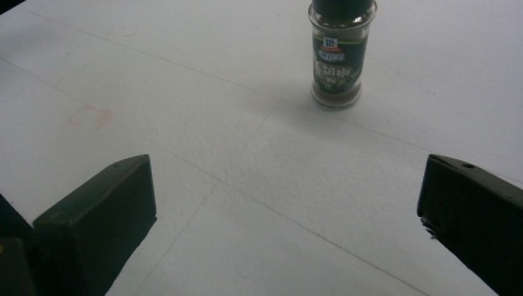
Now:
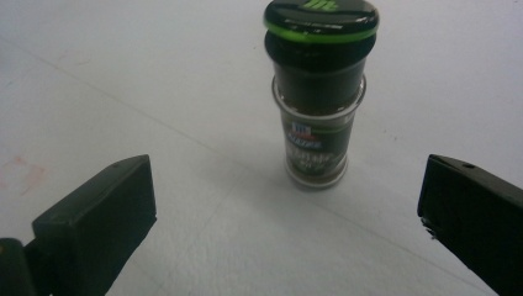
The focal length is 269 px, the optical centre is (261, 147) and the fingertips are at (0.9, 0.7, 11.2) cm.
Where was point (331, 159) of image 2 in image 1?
[350, 74]
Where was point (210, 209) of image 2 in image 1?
[253, 128]
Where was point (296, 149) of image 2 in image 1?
[324, 66]
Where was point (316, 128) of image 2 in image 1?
[342, 40]
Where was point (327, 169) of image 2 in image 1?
[347, 85]
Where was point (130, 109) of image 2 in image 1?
[176, 65]
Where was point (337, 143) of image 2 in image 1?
[356, 57]
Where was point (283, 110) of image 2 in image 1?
[316, 27]
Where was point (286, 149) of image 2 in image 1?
[314, 72]
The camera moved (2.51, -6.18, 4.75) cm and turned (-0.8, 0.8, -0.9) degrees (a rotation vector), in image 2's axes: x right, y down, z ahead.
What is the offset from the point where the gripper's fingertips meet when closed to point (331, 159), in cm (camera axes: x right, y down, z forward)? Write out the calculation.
Match in image 1: (350, 74)
Lens distortion: small
With the camera's turn undone = (350, 74) rotated by (0.8, -0.8, 0.9) degrees = (347, 72)
Shift in y = 72 - 159 = -87 px
Pixels from centre = 72 - 147 = -75 px
Depth = (focal length · move down - pixels from centre · move ahead) / shift = (269 · (-6.18) - (-75) · 4.75) / (-87) = (-1662.42 - (-356.25)) / (-87) = -1306.17 / (-87) = 15.0 cm
Right of the camera = (x - centre x) · depth / focal length = (331 - 261) · 15.0 / 269 = 3.9 cm
Down from the camera = (y - centre y) · depth / focal length = (159 - 147) · 15.0 / 269 = 0.7 cm
From the fingertips = (right, down, depth) - fingertips = (3.9, 0.7, 15.0) - (0.9, 0.7, 11.2) = (3.0, 0.0, 3.8) cm
If I closed now, would that point be between the fingertips? no
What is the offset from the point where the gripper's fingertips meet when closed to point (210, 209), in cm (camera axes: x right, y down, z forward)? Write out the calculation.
Match in image 1: (253, 128)
Lens distortion: small
With the camera's turn undone = (253, 128) rotated by (0.8, -0.8, 0.9) degrees = (250, 124)
Shift in y = 124 - 209 = -85 px
Pixels from centre = 124 - 147 = -23 px
Depth = (focal length · move down - pixels from centre · move ahead) / shift = (269 · (-6.18) - (-23) · 4.75) / (-85) = (-1662.42 - (-109.25)) / (-85) = -1553.17 / (-85) = 18.3 cm
Right of the camera = (x - centre x) · depth / focal length = (210 - 261) · 18.3 / 269 = -3.5 cm
Down from the camera = (y - centre y) · depth / focal length = (209 - 147) · 18.3 / 269 = 4.2 cm
From the fingertips = (right, down, depth) - fingertips = (-3.5, 4.2, 18.3) - (0.9, 0.7, 11.2) = (-4.4, 3.5, 7.1) cm
If I closed now, would that point be between the fingertips? no
